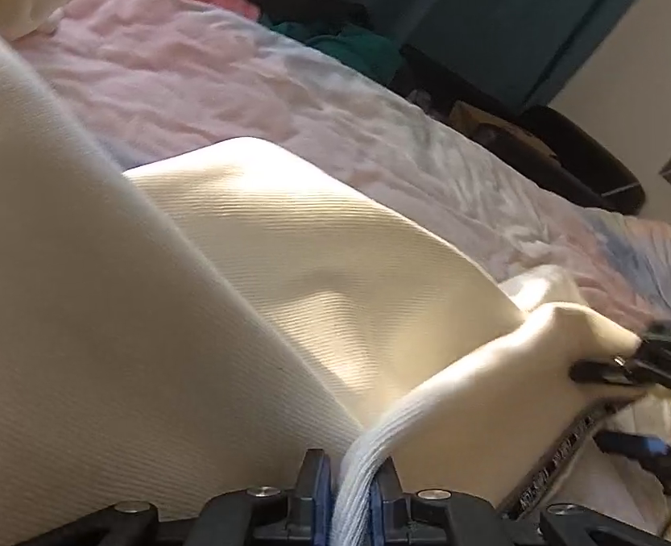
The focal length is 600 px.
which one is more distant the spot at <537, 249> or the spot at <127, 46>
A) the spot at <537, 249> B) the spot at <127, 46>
A)
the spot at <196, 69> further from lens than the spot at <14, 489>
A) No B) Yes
B)
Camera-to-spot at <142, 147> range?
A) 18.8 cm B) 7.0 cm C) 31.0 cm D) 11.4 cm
C)
